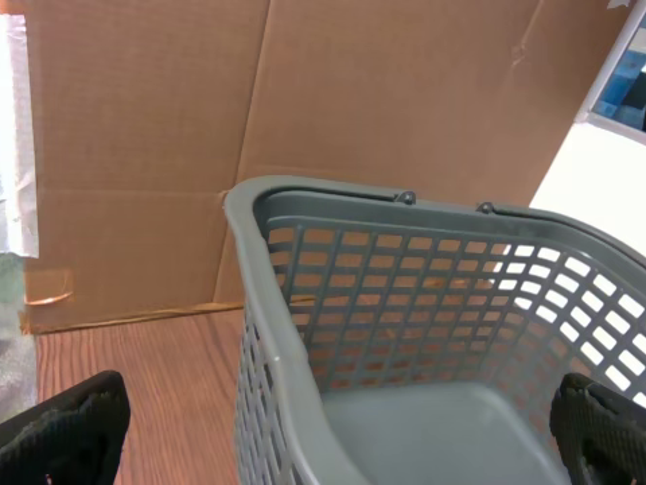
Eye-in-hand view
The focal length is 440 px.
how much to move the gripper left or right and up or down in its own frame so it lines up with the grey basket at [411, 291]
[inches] 2.9 in right, 6.6 in down
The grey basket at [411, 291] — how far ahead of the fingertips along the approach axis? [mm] 308 mm
